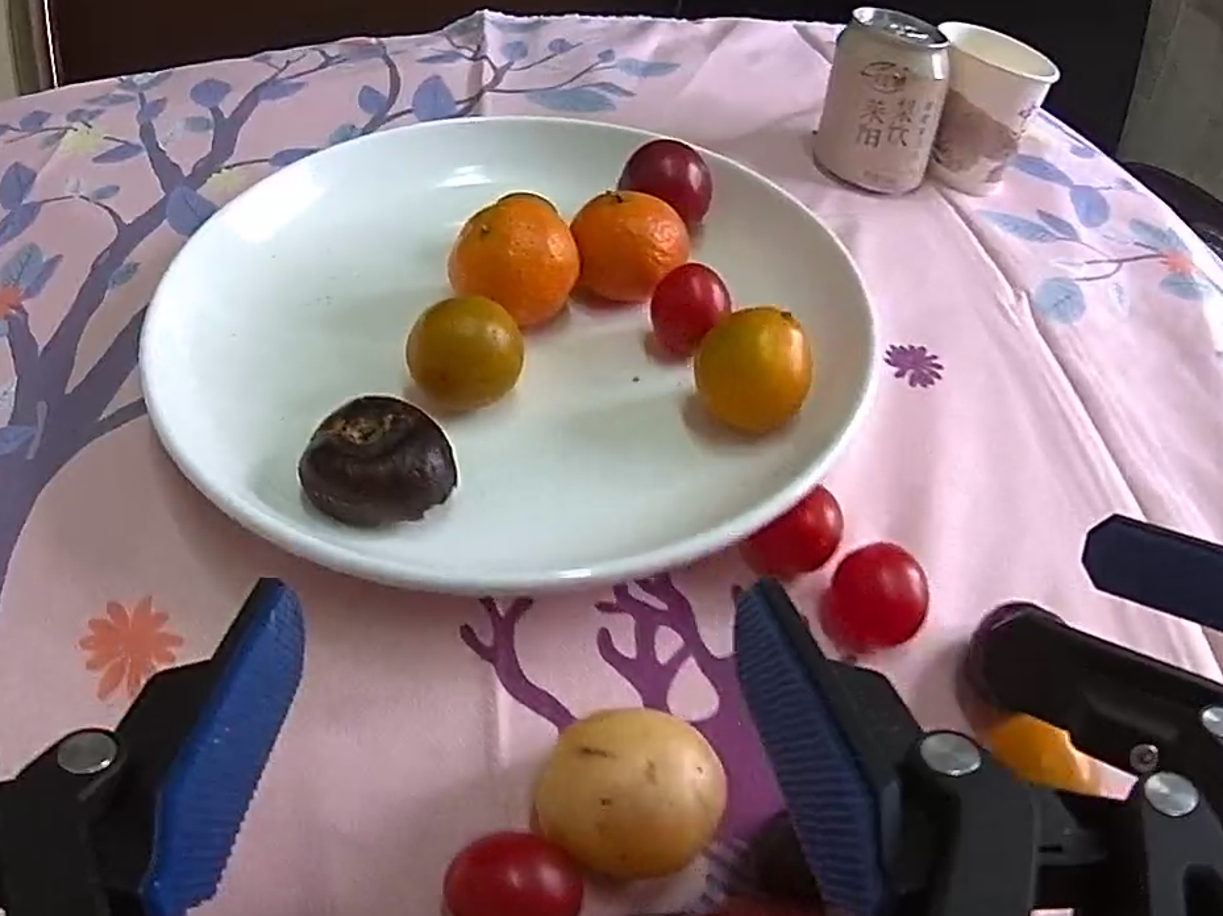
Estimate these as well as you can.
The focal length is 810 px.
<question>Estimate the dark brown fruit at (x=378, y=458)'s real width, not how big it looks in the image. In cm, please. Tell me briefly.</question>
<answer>The dark brown fruit at (x=378, y=458) is roughly 4.4 centimetres across.</answer>
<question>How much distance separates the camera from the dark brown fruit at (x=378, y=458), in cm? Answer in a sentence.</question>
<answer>The distance from the camera to the dark brown fruit at (x=378, y=458) is 22.0 centimetres.</answer>
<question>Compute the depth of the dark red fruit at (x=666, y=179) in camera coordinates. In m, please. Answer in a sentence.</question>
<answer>Looking through the camera, the dark red fruit at (x=666, y=179) is about 0.314 metres away.</answer>
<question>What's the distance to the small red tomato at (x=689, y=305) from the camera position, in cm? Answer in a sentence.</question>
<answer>From the viewpoint of this photo, the small red tomato at (x=689, y=305) is 26.8 centimetres away.</answer>
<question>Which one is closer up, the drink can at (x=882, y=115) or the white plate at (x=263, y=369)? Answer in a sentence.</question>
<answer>Comparing how far the drink can at (x=882, y=115) and the white plate at (x=263, y=369) are from the camera, the nearer is the white plate.</answer>
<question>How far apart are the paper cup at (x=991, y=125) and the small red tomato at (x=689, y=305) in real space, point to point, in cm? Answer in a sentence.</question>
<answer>Taking depth into account, the paper cup at (x=991, y=125) and the small red tomato at (x=689, y=305) are 24.8 centimetres apart.</answer>
